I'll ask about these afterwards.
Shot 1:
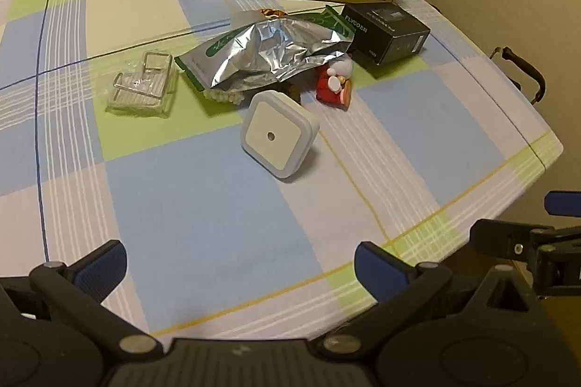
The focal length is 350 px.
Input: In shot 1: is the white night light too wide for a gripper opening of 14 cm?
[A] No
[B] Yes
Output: A
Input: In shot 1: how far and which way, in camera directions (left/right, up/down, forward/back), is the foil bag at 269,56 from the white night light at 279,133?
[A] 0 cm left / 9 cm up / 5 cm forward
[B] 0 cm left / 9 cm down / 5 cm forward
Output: A
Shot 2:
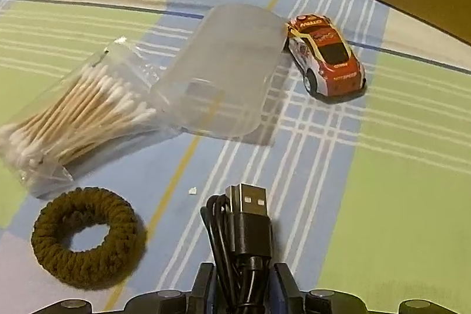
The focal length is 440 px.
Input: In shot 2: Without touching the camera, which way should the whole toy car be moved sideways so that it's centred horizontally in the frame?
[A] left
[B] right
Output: A
